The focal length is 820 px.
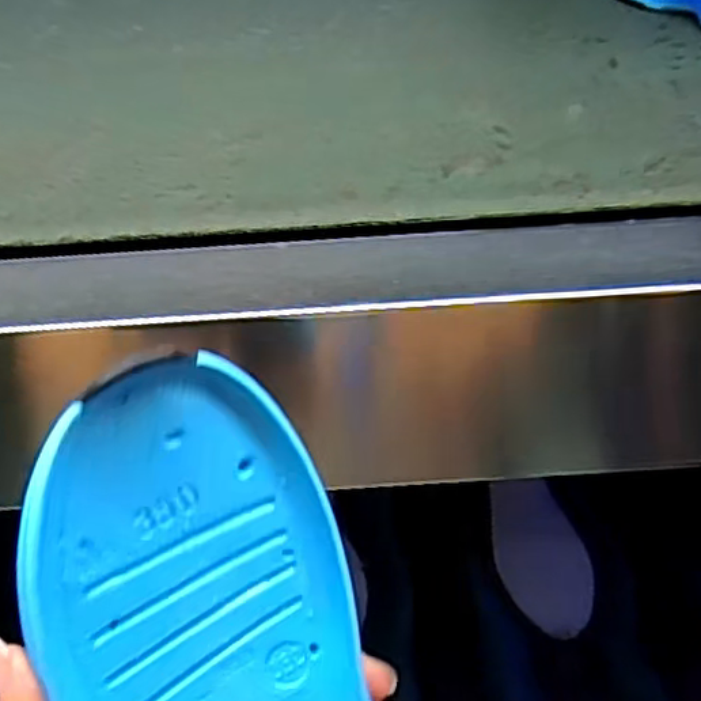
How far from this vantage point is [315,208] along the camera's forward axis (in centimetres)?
33.0

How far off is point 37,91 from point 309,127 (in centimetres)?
14.7

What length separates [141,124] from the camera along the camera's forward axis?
1.256 ft

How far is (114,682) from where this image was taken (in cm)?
22.9

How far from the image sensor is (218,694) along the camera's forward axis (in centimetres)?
24.4

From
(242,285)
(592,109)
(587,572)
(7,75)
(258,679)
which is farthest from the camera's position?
(587,572)

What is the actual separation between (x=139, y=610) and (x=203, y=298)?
0.105 m

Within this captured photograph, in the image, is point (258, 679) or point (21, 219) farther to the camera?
point (21, 219)

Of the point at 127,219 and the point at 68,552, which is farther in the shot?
the point at 127,219

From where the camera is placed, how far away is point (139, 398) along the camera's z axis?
0.217m

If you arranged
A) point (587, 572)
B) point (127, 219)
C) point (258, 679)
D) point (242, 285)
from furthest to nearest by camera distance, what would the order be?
point (587, 572) > point (127, 219) > point (242, 285) > point (258, 679)

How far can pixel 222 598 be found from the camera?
0.243 meters

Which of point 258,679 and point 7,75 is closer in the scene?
point 258,679

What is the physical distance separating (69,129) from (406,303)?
0.662 ft

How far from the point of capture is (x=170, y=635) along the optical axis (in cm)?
23.7

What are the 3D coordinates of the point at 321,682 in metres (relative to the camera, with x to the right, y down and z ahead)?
(-0.009, 0.104, 0.254)

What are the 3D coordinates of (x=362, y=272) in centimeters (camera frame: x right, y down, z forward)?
(0.4, -2.7, 28.8)

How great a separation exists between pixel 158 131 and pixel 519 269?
0.612 feet

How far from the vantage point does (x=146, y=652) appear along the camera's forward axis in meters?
0.234

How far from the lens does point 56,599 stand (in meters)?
0.216

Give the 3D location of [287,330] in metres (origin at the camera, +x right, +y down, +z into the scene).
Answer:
(-0.030, -0.009, 0.379)

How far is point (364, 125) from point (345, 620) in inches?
8.79
